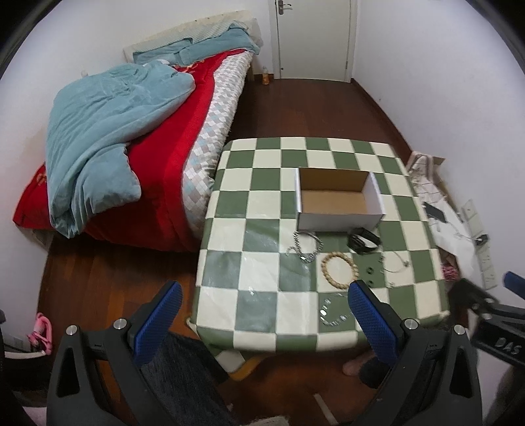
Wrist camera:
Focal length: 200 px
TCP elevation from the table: 250 mm.
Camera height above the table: 380 mm.
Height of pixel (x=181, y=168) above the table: 39 mm.
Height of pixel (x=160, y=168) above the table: 54 mm.
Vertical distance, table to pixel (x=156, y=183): 37 mm.
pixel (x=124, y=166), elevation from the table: 107 mm.
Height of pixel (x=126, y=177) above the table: 91 mm.
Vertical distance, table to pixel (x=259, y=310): 0 mm.
